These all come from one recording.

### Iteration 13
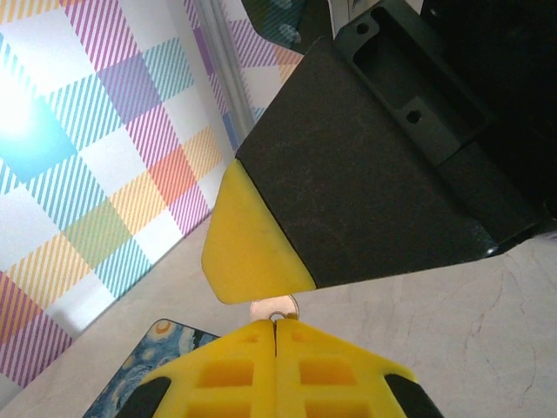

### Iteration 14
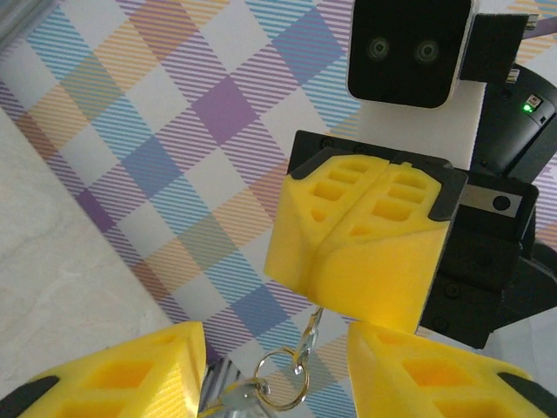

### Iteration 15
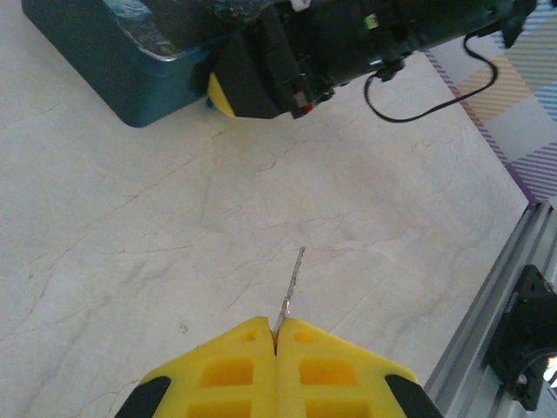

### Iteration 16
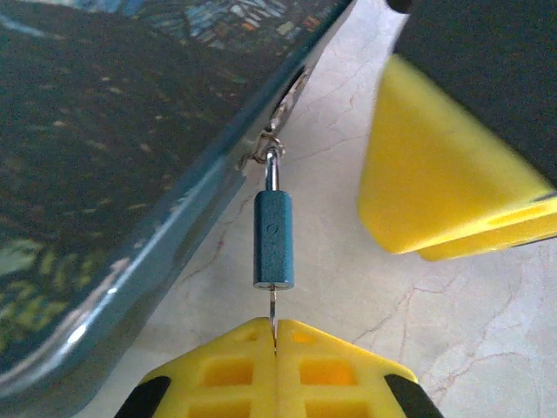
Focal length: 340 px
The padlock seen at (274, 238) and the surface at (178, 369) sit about 3.7 cm from each other.
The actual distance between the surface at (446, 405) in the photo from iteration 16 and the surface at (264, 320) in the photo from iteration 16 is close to 9.1 cm.
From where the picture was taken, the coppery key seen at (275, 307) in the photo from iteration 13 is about 9.4 cm away.
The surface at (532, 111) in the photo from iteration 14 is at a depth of 18.8 cm.
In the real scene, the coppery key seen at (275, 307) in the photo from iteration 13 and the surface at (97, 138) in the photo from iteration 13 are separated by 54.5 cm, point to point.
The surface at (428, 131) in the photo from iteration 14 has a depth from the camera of 14.7 cm.
